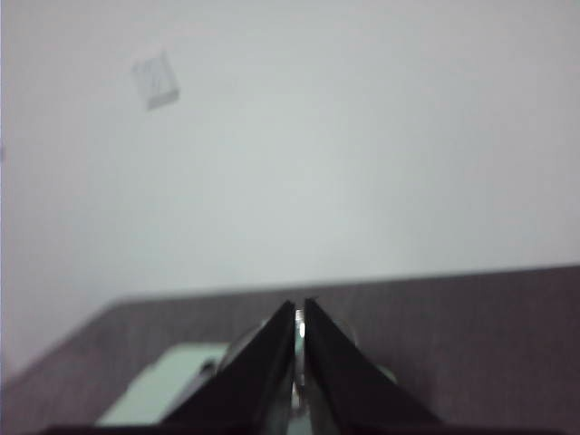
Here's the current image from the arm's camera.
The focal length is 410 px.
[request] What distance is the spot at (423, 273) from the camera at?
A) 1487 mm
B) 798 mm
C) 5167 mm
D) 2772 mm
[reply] B
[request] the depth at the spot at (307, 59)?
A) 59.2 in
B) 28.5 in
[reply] B
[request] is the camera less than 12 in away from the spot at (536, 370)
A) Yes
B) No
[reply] B
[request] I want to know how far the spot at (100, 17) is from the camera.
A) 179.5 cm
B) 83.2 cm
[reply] B
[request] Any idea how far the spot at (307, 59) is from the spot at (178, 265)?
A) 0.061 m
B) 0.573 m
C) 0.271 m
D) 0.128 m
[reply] B
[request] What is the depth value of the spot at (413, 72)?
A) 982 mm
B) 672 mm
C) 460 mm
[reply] B
